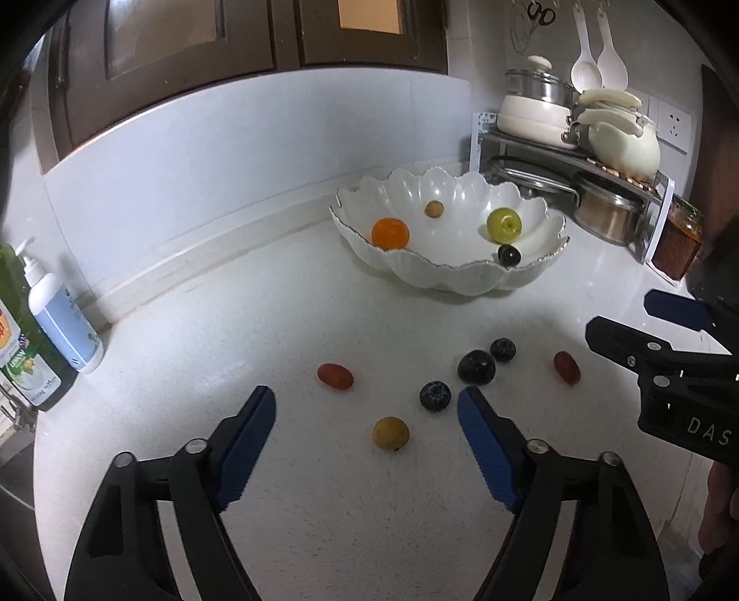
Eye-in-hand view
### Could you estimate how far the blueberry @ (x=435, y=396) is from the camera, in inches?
7.3

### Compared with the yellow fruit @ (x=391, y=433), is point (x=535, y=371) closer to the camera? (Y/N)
N

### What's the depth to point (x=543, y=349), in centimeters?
22.0

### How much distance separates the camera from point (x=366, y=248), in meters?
0.251

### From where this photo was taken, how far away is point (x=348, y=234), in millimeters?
257

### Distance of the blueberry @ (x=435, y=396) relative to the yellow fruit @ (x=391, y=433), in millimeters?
42

